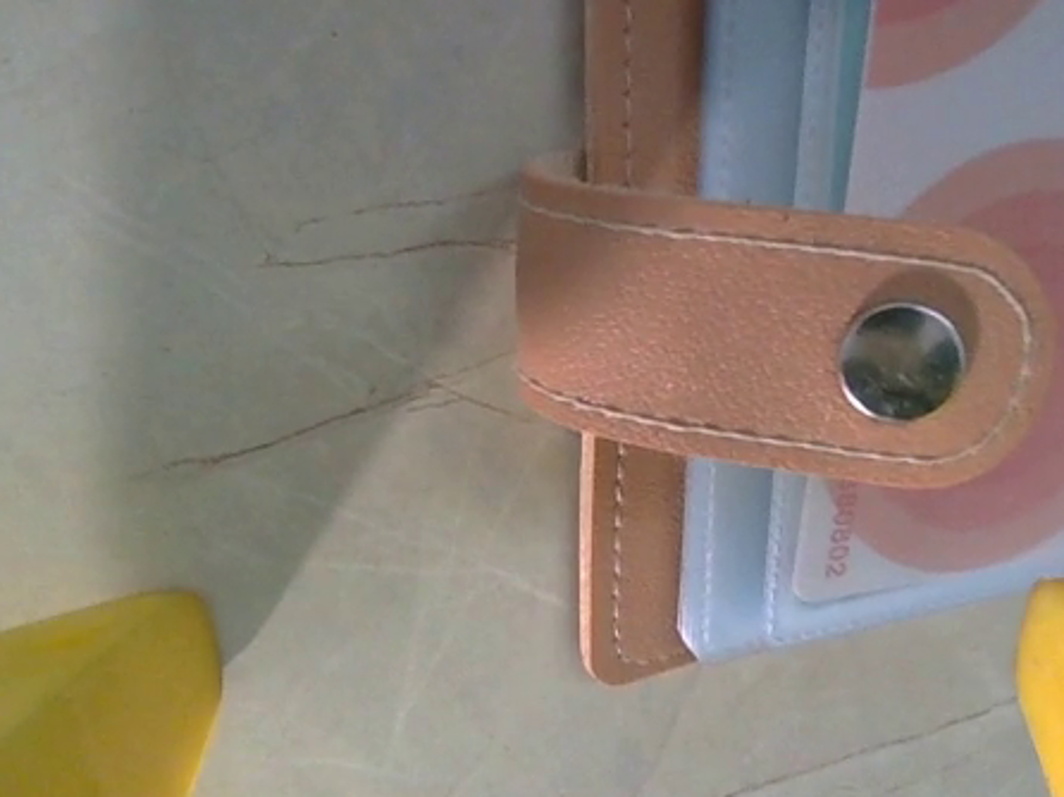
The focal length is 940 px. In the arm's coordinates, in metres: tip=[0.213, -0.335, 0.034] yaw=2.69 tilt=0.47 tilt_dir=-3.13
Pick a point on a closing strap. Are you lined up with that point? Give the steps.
Closing strap: at (693, 323)
Going straight down, the gripper lands at: (569, 574)
Offset right in the picture ≈ 0.002 m
Offset up in the picture ≈ 0.034 m
Picture right, in the arm's axes = (cos(yaw), sin(yaw)) = (cos(2.69), sin(2.69)) = (-0.900, 0.436)
Picture up, in the arm's axes = (-sin(yaw), cos(yaw)) = (-0.436, -0.900)
Move = offset right × picture right + offset up × picture up = 0.002 × (-0.900, 0.436) + 0.034 × (-0.436, -0.900) = (-0.017, -0.030) m
New position = tip + move = (0.213, -0.335) + (-0.017, -0.030) = (0.196, -0.365) m
Distance to move = √((-0.017)² + (-0.030)²) = 0.034 m
Lined up (within 0.02 m)? 0.034 ≥ 0.02, so no
